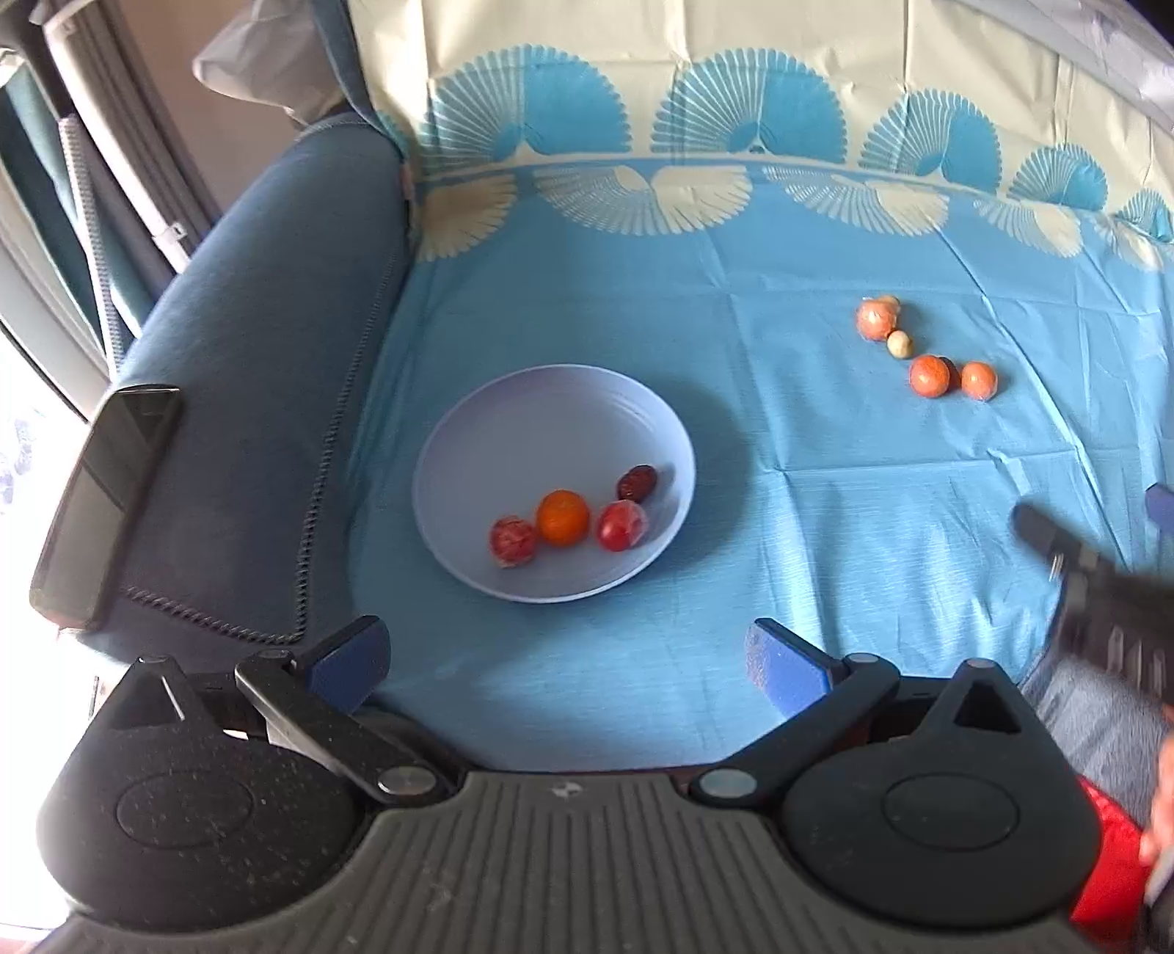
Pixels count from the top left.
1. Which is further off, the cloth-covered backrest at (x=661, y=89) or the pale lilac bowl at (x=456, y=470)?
cloth-covered backrest
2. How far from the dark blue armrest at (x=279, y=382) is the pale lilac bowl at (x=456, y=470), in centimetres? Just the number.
14.8
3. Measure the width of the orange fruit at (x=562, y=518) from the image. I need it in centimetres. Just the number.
3.6
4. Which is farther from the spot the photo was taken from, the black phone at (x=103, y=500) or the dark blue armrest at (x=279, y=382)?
dark blue armrest
